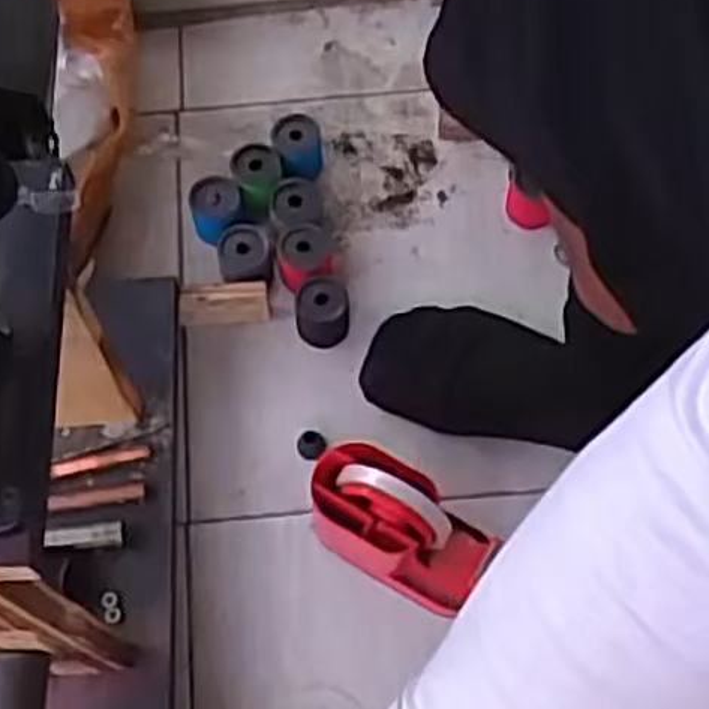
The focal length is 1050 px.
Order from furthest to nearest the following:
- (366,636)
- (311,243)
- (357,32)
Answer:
(357,32), (311,243), (366,636)

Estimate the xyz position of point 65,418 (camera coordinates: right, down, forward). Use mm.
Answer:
(-216, 48, 779)

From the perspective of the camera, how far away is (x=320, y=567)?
0.805 metres

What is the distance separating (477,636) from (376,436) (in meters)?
0.435

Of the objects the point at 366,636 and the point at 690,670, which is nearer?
the point at 690,670

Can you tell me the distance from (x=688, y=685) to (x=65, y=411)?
52.0 centimetres

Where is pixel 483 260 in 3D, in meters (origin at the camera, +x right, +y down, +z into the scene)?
(0.113, -0.083, 0.917)

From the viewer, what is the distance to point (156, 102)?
982 millimetres

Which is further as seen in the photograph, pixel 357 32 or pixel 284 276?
pixel 357 32

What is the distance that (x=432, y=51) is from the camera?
1.916ft

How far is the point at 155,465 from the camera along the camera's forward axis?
0.767 meters

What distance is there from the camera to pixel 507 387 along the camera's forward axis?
2.741 feet

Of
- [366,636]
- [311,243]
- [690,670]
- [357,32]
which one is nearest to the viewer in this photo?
[690,670]

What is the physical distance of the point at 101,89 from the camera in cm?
82.5

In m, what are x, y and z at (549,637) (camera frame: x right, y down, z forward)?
(0.072, 0.104, 0.394)

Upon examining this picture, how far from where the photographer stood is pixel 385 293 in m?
0.900

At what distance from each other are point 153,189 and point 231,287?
0.145 meters

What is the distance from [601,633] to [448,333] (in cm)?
49.2

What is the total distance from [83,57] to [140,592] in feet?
1.416

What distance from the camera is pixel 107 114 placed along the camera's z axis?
82.9 cm

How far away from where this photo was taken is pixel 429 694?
42.6 centimetres

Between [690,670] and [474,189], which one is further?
[474,189]

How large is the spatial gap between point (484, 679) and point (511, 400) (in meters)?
0.443
